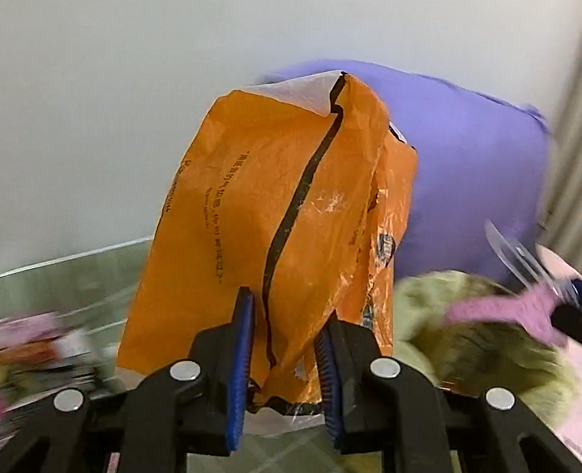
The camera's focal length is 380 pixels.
> From where the camera stands, is the crumpled orange plastic wrapper at pixel <285, 216> or pixel <360, 25> closer?
The crumpled orange plastic wrapper at pixel <285, 216>
> Measured from the camera, is pixel <510, 0> farther than pixel <532, 422>? Return a boolean.
True
> depth from camera for pixel <325, 444>
Measure in centimeters.
34.2cm
> Relative to the camera, is pixel <442, 56> farther off than pixel <515, 53>? Return a boolean.
False
> How far does pixel <557, 229> lie from the point of view of this shot, in centimeters?
172.7cm
